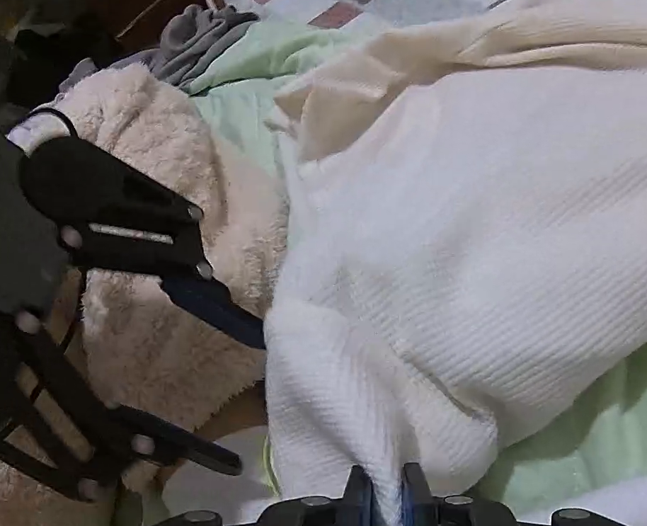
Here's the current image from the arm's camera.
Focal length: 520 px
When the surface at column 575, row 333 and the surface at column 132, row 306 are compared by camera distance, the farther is the surface at column 132, row 306.
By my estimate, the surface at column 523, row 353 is 16.3 cm from the camera.
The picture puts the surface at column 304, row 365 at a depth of 15.0 cm.
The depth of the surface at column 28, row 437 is 15.0 cm.
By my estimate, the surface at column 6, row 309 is 15.1 cm from the camera.
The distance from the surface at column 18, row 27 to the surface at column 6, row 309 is 93.1 cm.
